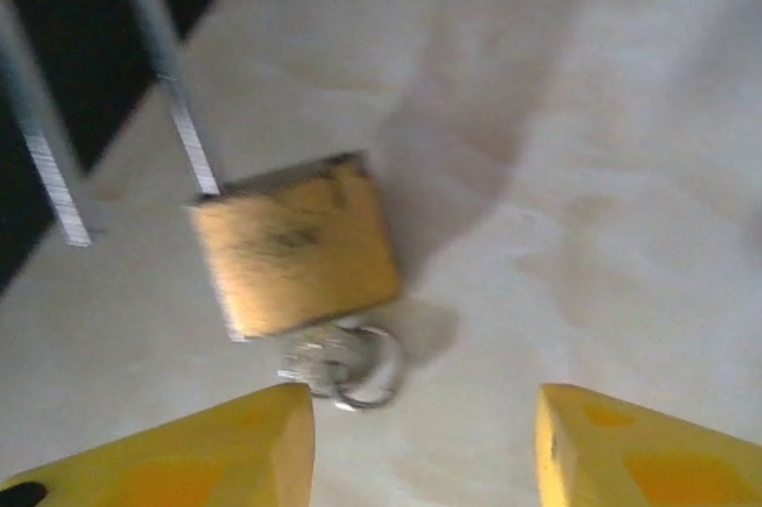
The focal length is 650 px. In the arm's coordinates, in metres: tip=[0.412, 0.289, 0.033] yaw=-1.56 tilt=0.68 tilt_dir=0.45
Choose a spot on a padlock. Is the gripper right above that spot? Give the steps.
Padlock: at (294, 238)
Where the gripper would land: (463, 391)
Offset right in the image: about -0.022 m
Offset up in the image: about 0.025 m
Image right, in the arm's axes = (cos(yaw), sin(yaw)) = (cos(-1.56), sin(-1.56)) = (0.011, -1.000)
Image up, in the arm's axes = (-sin(yaw), cos(yaw)) = (1.000, 0.011)
Move = offset right * image right + offset up * image up = -0.022 * (0.011, -1.000) + 0.025 * (1.000, 0.011) = (0.025, 0.022) m
New position = tip + move = (0.412, 0.289) + (0.025, 0.022) = (0.437, 0.311) m
Distance to move = sqrt(0.025^2 + 0.022^2) = 0.033 m
Lined up (within 0.02 m)? 0.033 >= 0.02, so no
